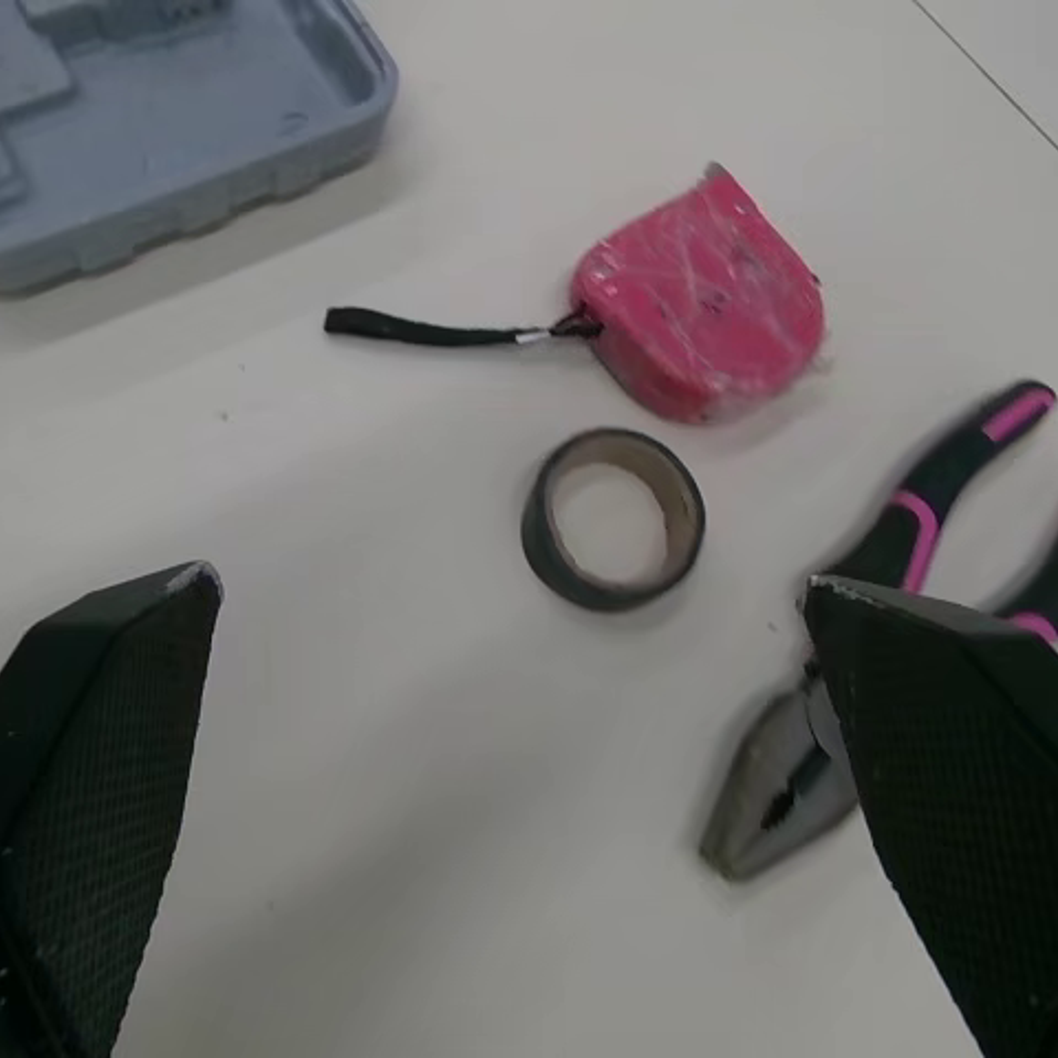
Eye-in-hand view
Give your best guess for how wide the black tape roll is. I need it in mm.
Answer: 39 millimetres
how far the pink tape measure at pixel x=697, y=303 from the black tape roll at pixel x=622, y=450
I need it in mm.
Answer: 42 millimetres
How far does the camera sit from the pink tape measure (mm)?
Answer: 211 millimetres
